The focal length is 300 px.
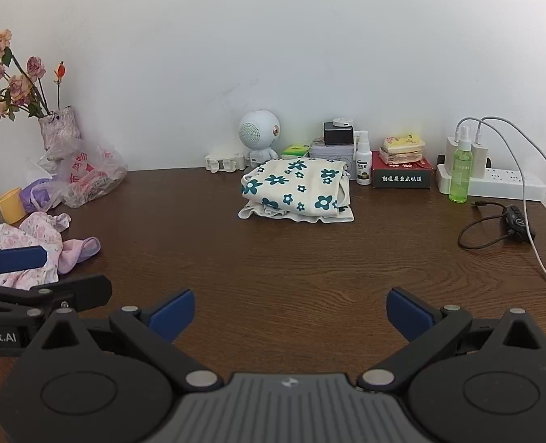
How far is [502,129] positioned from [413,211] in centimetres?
29.1

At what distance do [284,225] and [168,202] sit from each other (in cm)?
25.7

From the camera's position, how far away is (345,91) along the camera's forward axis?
534 millimetres

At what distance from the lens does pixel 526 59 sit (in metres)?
0.360

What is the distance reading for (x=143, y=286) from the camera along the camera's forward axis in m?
0.358

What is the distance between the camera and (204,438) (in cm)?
3.9

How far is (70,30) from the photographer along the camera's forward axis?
627 mm

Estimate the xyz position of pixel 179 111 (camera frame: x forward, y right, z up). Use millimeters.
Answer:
(667, -225, 261)

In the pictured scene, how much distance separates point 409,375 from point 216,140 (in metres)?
0.680

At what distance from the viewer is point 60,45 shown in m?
0.661

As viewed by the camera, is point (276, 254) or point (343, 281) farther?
point (276, 254)

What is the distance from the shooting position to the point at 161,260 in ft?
1.324

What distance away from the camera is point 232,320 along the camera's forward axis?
29.7 cm

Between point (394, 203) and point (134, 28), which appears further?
point (134, 28)

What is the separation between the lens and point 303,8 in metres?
0.470

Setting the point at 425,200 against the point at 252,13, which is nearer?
the point at 425,200

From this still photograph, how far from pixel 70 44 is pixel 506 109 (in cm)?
114.8

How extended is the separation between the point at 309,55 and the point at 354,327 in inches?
19.36

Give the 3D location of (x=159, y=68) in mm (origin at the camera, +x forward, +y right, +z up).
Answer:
(624, -276, 364)

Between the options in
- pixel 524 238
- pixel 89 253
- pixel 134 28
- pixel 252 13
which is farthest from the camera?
pixel 134 28

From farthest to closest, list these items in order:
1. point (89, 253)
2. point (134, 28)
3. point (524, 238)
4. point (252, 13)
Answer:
point (134, 28) → point (252, 13) → point (89, 253) → point (524, 238)

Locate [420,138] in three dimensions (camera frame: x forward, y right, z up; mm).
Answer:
(502, 273, 156)
